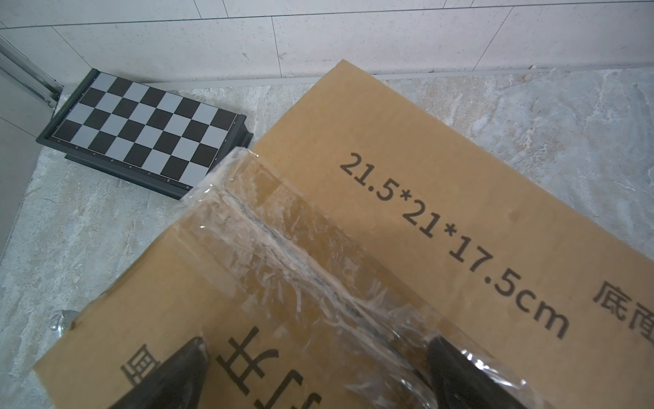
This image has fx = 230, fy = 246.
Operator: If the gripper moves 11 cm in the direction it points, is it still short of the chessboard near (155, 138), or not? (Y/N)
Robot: Y
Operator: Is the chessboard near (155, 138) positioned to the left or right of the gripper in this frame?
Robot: left
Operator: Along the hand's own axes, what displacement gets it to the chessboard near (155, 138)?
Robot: left by 20.7 cm / up by 4.1 cm / forward by 25.2 cm
